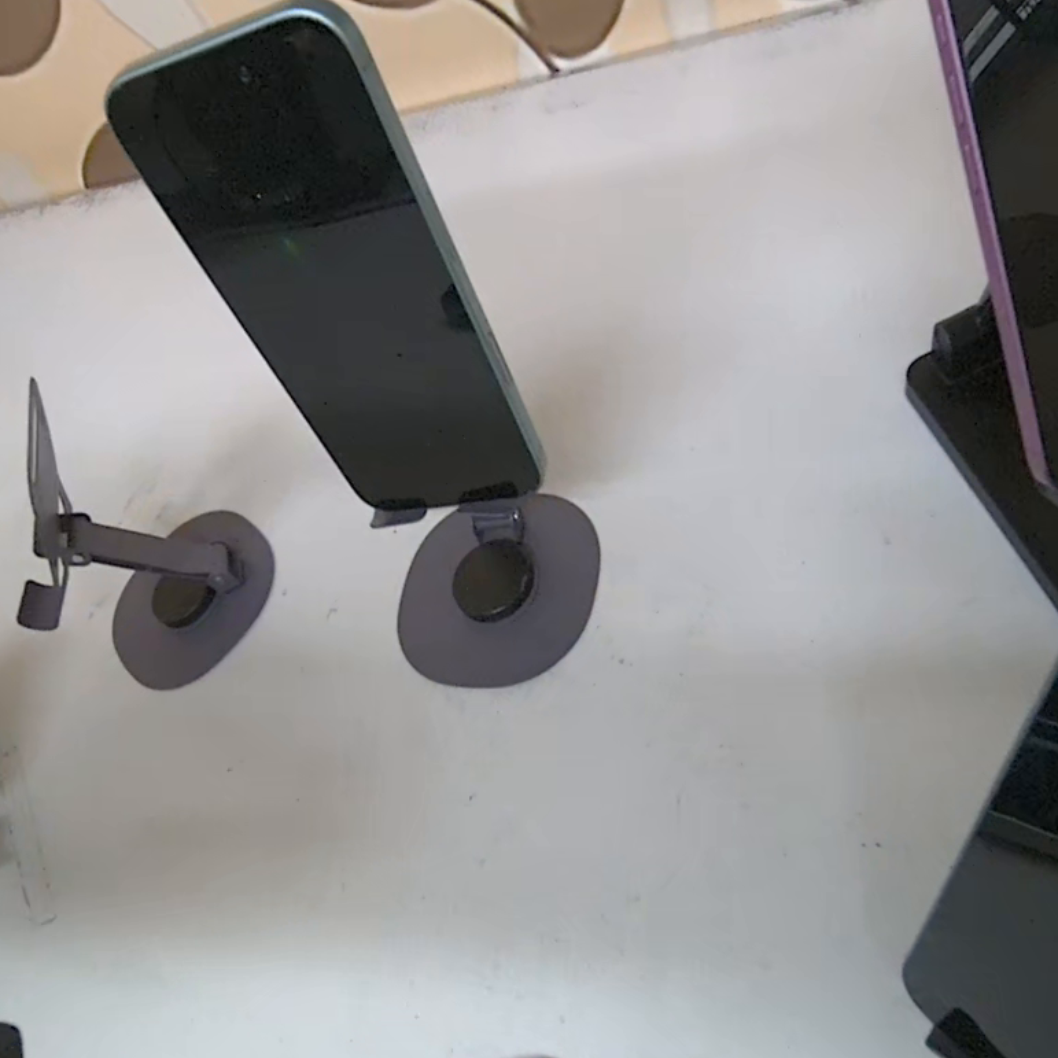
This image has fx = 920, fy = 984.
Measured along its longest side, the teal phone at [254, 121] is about 14.4 centimeters.
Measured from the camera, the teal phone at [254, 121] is 22.0 centimeters away.
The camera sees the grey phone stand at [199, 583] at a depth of 41.4 centimeters.
